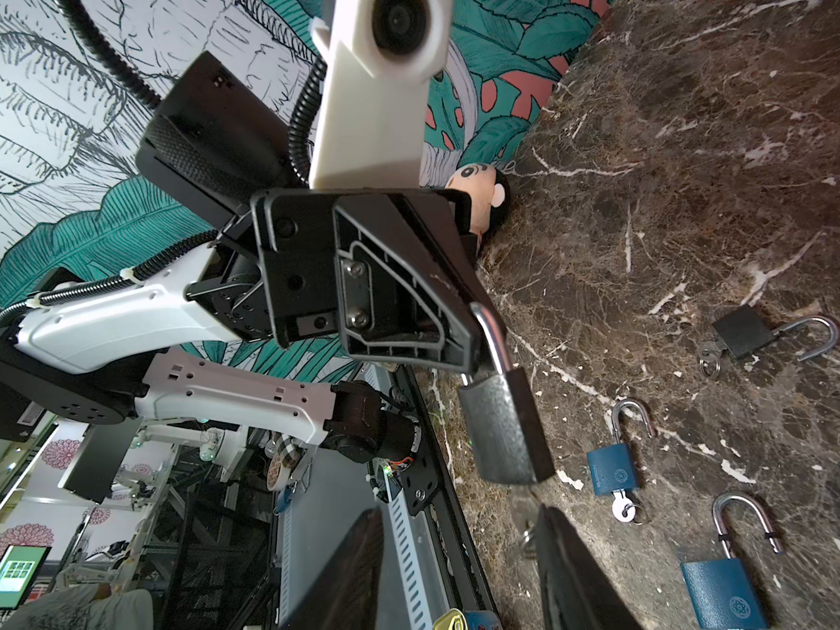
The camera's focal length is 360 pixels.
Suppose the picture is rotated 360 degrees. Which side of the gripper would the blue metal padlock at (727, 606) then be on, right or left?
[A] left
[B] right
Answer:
[B] right
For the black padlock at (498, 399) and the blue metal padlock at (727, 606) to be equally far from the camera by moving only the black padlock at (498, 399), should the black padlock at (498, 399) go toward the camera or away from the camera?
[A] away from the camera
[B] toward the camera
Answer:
[A] away from the camera
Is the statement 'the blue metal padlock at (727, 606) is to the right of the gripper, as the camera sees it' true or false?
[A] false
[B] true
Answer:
[B] true
